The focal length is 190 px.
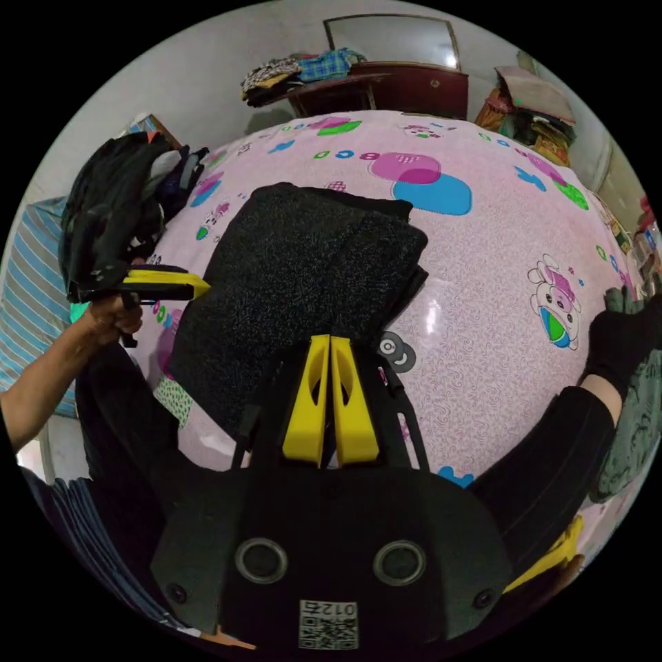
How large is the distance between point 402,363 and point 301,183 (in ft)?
1.50

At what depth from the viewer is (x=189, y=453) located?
11.04 inches

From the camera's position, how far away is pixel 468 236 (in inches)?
9.42

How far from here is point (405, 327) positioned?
23.6cm

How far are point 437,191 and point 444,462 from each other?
17.52 inches

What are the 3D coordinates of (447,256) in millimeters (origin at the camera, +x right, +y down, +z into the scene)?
(173, -118, 242)

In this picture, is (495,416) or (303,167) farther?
(303,167)

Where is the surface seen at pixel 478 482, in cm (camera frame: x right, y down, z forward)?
(18.6, 18.2, 15.8)

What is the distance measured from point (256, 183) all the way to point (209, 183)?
1.428 ft

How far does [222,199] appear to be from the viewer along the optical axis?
487mm

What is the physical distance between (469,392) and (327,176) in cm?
50.4

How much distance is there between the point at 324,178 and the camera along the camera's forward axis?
36.2cm

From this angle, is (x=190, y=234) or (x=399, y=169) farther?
(x=190, y=234)

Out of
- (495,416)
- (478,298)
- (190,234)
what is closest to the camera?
(495,416)

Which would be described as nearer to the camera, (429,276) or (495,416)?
(495,416)

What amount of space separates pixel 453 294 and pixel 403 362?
0.12 m

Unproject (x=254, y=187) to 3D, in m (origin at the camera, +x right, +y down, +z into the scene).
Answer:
(-0.220, -0.433, 0.441)

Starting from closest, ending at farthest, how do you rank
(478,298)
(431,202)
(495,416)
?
(495,416) → (478,298) → (431,202)

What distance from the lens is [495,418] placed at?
0.573 ft

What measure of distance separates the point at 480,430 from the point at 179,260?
78.4cm

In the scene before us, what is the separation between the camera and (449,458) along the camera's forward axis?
0.18 metres

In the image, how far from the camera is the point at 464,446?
0.587 ft

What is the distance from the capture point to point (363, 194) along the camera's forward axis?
0.32m
